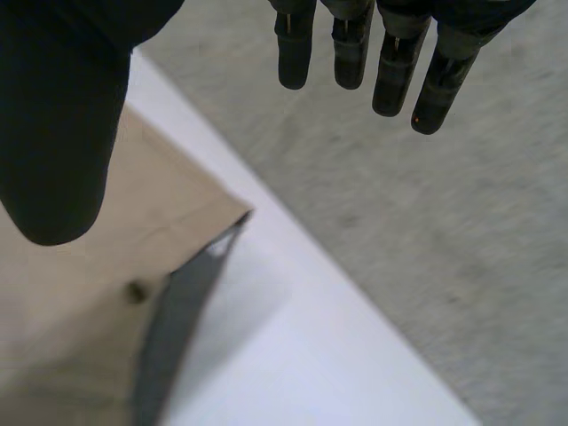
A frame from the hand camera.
### Estimate depth: the spot at (263, 100).
approx. 62.4 centimetres

### Estimate depth: the spot at (515, 28).
approx. 46.1 centimetres

### Estimate depth: the spot at (323, 163).
approx. 59.5 centimetres

### Estimate depth: the spot at (506, 382).
approx. 53.2 centimetres

